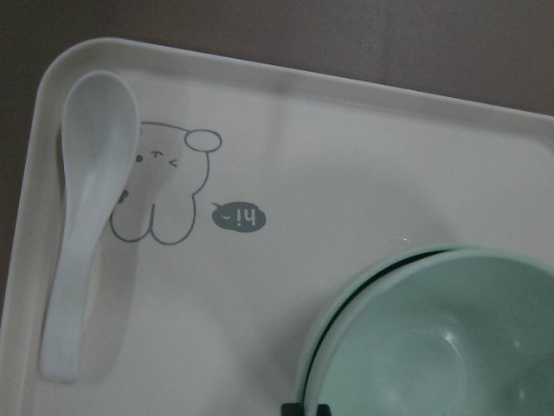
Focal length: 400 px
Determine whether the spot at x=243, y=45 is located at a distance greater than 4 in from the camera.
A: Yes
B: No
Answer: A
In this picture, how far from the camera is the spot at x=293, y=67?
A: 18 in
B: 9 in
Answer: B
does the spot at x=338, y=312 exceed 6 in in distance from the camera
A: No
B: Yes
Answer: B
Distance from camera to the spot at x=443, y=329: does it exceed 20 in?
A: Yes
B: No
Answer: B
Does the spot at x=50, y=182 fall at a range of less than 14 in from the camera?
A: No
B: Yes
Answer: B
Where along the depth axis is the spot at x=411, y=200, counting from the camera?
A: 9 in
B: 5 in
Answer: A
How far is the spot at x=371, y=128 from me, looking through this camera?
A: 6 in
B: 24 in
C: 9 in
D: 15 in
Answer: C
